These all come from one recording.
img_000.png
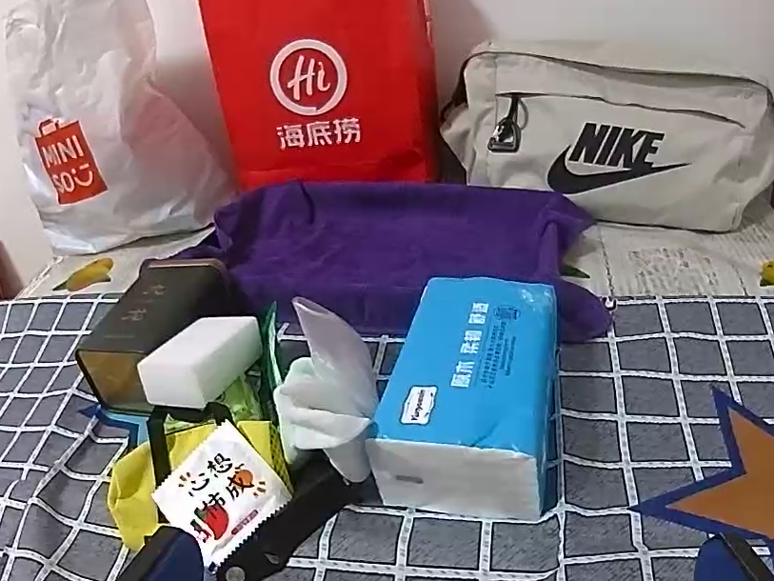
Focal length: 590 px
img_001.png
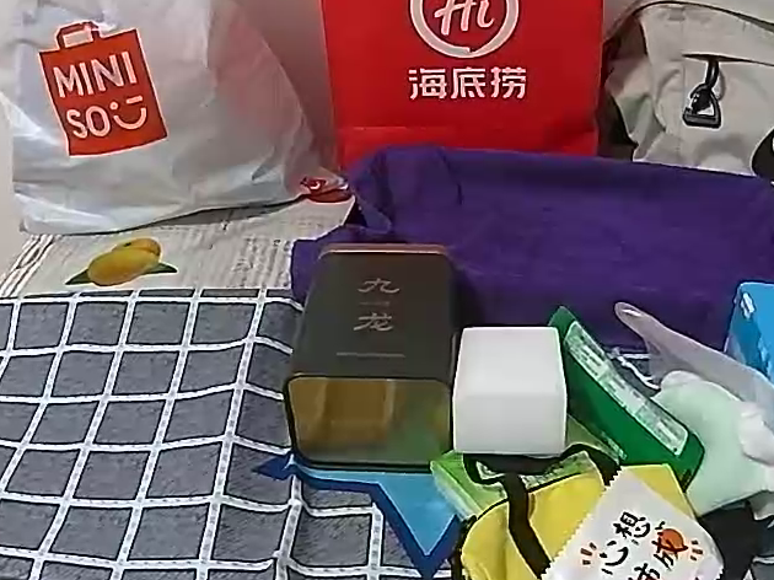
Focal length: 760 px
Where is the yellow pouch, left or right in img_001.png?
right
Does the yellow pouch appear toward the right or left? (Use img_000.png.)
left
